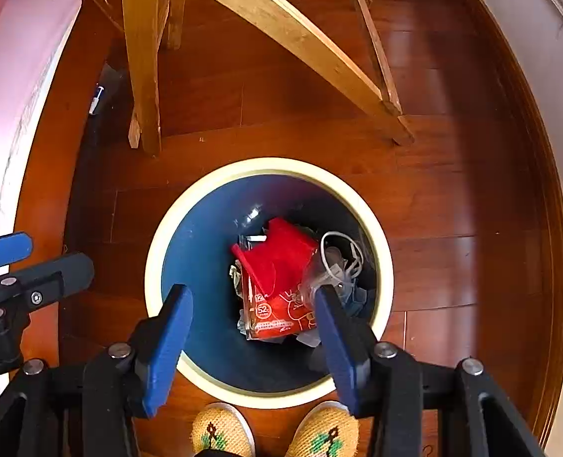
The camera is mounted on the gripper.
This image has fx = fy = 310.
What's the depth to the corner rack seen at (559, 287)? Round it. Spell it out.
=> Can't see any corner rack.
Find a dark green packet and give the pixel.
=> Dark green packet not found.
